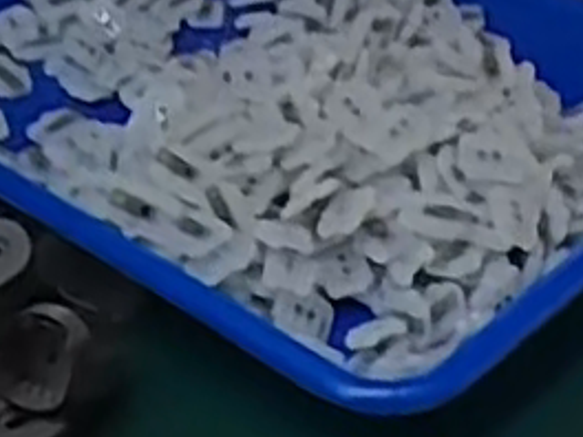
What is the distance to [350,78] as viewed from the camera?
466mm

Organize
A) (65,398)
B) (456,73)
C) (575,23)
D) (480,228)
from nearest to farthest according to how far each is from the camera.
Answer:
(65,398) → (480,228) → (456,73) → (575,23)

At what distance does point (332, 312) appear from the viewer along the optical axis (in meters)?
0.426

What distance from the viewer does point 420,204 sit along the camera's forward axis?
43.0cm

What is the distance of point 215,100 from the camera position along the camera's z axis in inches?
19.20

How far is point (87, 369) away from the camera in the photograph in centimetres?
39.9

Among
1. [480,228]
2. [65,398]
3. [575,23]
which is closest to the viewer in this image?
[65,398]

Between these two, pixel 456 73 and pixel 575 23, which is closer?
pixel 456 73

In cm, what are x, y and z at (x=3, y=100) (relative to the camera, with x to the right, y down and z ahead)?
(-11.6, -4.7, 55.3)

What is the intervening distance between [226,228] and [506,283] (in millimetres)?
90

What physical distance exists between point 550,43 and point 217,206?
196mm

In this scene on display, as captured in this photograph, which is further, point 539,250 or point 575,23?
point 575,23

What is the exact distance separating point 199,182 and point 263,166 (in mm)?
21

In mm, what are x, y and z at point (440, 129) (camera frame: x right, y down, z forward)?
(49, -29, 442)

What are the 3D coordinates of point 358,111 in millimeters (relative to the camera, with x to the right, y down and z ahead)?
(23, -36, 452)

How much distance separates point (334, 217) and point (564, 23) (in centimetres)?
18.0

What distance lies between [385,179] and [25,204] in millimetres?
120

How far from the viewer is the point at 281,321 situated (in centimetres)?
41.8

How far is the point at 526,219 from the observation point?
424mm

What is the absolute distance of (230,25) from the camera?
23.21 inches

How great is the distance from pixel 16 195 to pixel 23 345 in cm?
8.4

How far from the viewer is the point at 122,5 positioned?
59.8 centimetres
